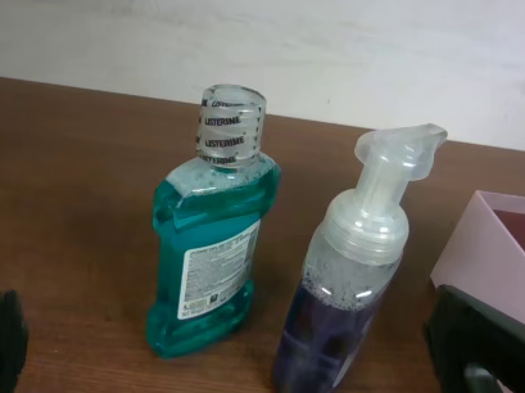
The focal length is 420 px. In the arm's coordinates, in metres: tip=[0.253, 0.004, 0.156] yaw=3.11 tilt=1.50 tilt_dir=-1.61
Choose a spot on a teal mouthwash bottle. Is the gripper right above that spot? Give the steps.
Teal mouthwash bottle: pixel (213, 199)
Where the gripper would land: below the image
Offset right in the image ≈ -0.002 m
Offset up in the image ≈ 0.103 m
Image right, in the arm's axes = (cos(yaw), sin(yaw)) = (cos(3.11), sin(3.11)) = (-1.000, 0.032)
Image up, in the arm's axes = (-sin(yaw), cos(yaw)) = (-0.032, -1.000)
Move = offset right × image right + offset up × image up = -0.002 × (-1.000, 0.032) + 0.103 × (-0.032, -1.000) = (-0.001, -0.103) m
Target = tip + move = (0.253, 0.004) + (-0.001, -0.103) = (0.252, -0.099) m
Distance to move = √((-0.001)² + (-0.103)²) = 0.103 m
Lined up (within 0.02 m)? 0.103 ≥ 0.02, so no
